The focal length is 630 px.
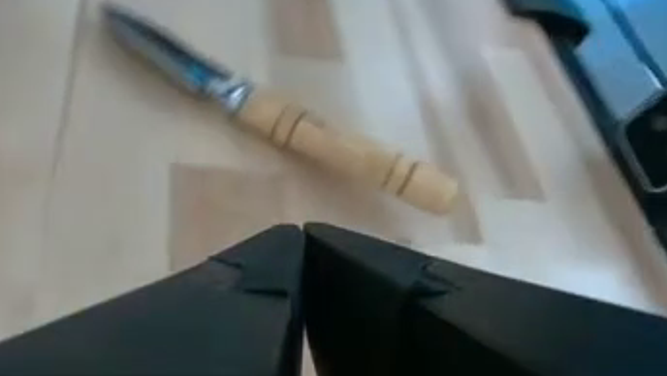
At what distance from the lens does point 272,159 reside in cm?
26.1

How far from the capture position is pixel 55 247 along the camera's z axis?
0.664 ft

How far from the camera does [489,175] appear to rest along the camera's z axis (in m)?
0.30

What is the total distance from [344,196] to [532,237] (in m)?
0.09

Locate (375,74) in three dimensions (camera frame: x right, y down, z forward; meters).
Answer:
(0.020, -0.057, 0.319)

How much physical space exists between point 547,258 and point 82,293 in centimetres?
19.3

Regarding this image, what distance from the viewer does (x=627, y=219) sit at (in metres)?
0.32

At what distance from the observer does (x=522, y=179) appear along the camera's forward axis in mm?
312

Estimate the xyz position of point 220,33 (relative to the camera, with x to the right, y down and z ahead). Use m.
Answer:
(-0.055, -0.075, 0.296)

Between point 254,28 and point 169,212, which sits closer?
point 169,212

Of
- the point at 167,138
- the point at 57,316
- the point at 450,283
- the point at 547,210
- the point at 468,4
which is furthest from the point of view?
the point at 468,4

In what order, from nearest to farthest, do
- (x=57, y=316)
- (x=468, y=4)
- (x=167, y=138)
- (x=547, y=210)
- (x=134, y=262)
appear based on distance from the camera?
(x=57, y=316)
(x=134, y=262)
(x=167, y=138)
(x=547, y=210)
(x=468, y=4)

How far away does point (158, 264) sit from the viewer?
0.21 metres

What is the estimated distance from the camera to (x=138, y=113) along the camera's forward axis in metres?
0.25

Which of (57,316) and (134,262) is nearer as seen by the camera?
(57,316)

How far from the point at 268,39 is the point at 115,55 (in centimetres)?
7.8

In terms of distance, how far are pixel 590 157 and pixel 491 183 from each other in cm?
7.2

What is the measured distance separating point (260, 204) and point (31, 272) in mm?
88

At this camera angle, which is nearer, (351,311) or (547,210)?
(351,311)

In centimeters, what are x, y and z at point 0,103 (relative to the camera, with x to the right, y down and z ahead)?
(-12.8, -3.2, 22.6)

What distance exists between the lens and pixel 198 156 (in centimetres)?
24.8

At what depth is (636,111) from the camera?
337 mm

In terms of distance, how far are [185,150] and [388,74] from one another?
0.12 metres
